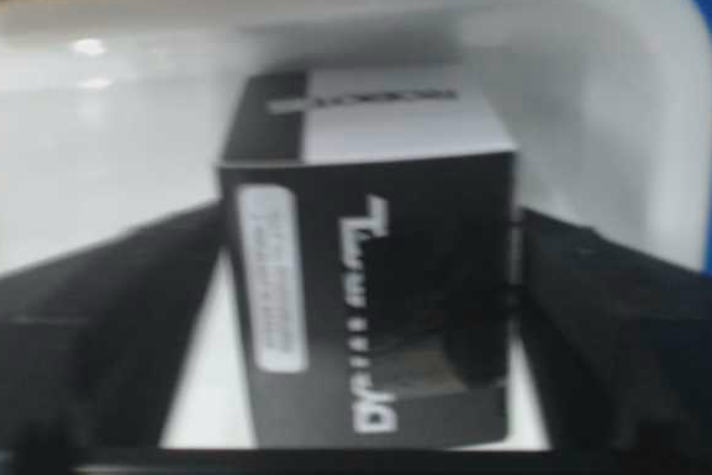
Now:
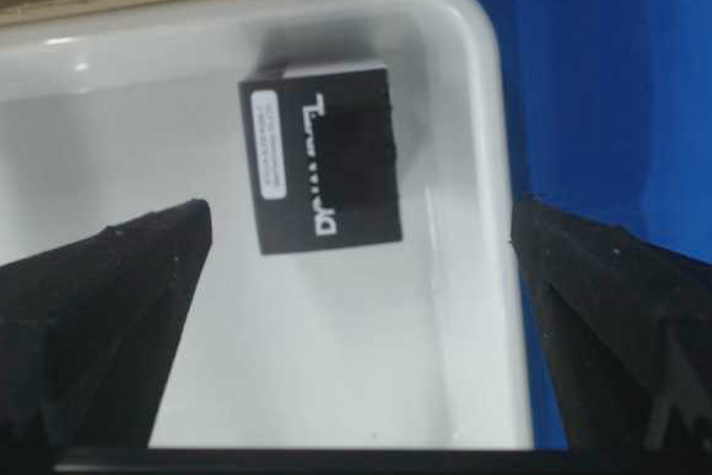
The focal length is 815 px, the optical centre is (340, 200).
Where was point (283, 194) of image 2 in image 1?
[298, 366]
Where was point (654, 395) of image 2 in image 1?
on the gripper
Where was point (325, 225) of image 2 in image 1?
[374, 417]
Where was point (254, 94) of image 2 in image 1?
[249, 191]
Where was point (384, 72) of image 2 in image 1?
[508, 158]
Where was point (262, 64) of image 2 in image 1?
[263, 68]
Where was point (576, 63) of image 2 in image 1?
out of view
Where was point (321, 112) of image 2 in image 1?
[379, 232]
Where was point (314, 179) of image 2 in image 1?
[357, 344]
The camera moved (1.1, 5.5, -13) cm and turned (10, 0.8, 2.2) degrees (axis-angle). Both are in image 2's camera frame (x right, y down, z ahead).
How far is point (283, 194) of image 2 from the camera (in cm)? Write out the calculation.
In image 1: (298, 366)
Lens distortion: small
Corrected for the turn = (298, 366) rotated by (-10, -0.8, -2.2) degrees = (294, 523)
Disparity in y = 523 - 194 = 329 px
Pixels from centre = 523 - 200 = 323 px
Depth = (focal length * move down - pixels from centre * move ahead) / disparity = (815 * 5.5 - 323 * (-13)) / 329 = (4482.5 - (-4199)) / 329 = 8681.5 / 329 = 26.4 cm
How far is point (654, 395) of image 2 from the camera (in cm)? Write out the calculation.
In image 1: it moves with the camera, so can't triangulate
Depth by eye ~ 9.8 cm
